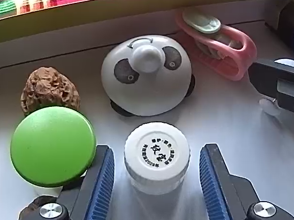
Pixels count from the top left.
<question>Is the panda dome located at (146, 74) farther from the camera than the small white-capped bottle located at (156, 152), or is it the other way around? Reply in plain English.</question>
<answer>Of the panda dome located at (146, 74) and the small white-capped bottle located at (156, 152), the one farther from the camera is the panda dome.</answer>
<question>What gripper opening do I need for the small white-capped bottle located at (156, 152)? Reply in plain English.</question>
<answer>Side to side, the width of the small white-capped bottle located at (156, 152) is about 0.026 m.</answer>
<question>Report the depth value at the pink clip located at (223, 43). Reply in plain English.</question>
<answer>The camera is separated from the pink clip located at (223, 43) by 0.152 m.</answer>
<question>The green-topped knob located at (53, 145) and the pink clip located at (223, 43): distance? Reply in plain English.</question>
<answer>The pink clip located at (223, 43) lies at a distance from the green-topped knob located at (53, 145) of about 0.098 m.</answer>
